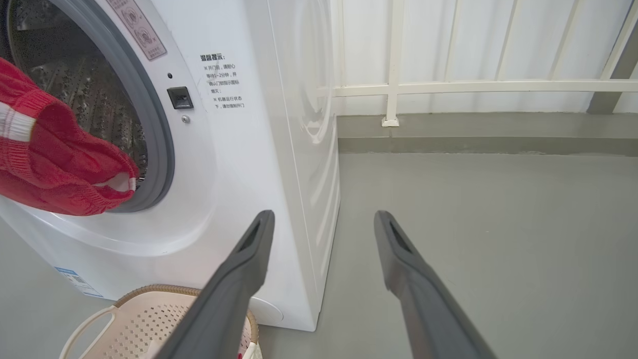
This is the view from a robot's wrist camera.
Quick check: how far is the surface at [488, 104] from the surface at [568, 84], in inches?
11.2 in.
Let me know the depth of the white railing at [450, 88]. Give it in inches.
42.4 in.
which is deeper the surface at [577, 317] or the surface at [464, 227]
The surface at [464, 227].
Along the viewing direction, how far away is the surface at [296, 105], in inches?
12.9 in.
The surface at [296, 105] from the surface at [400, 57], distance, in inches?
34.3 in.
